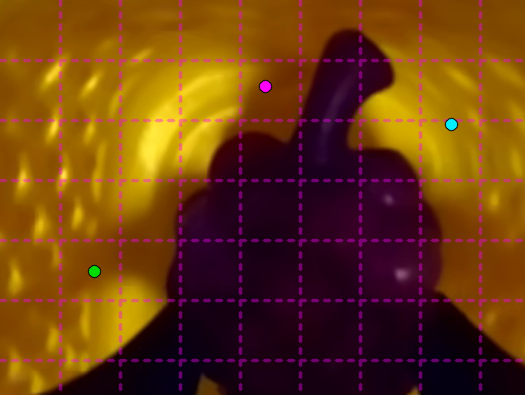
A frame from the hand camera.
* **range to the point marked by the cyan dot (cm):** 17.2
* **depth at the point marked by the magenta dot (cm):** 17.8
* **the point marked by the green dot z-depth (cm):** 18.2
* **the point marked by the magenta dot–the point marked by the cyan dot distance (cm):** 6.7
